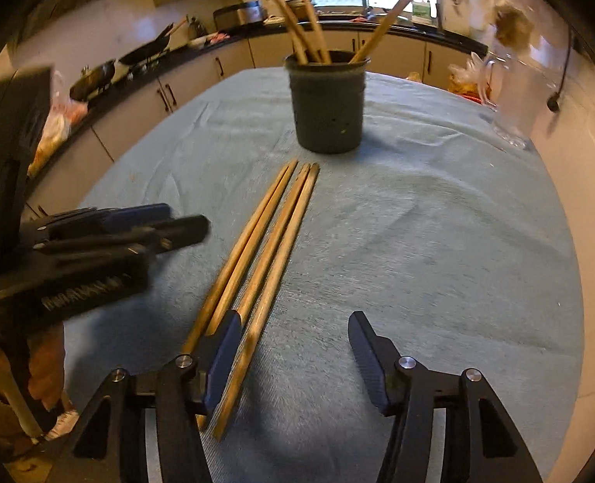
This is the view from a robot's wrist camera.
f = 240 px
[request] I'd like the distance from the camera to the point at (296, 353). [centimeters] Round it. Write numbers in words.
[reply] thirteen centimetres
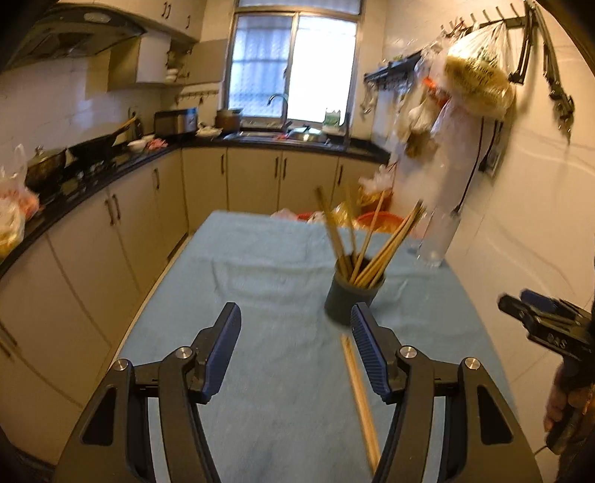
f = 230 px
[request] I'd like the distance from the camera to the point at (250, 155). [centimeters] Round it. Write numbers in words.
[reply] one hundred forty centimetres
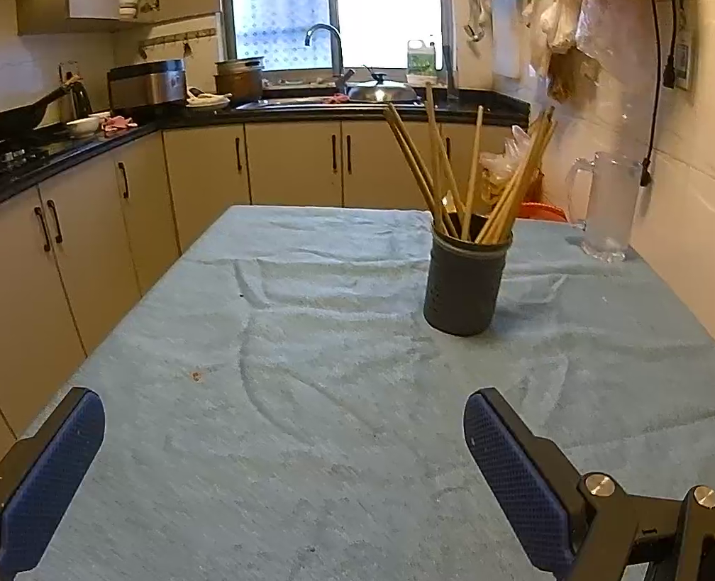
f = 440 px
[request] I'd like the distance from the camera to the point at (436, 374). [centimeters] Round it. Write numbers in words.
[reply] thirty-seven centimetres
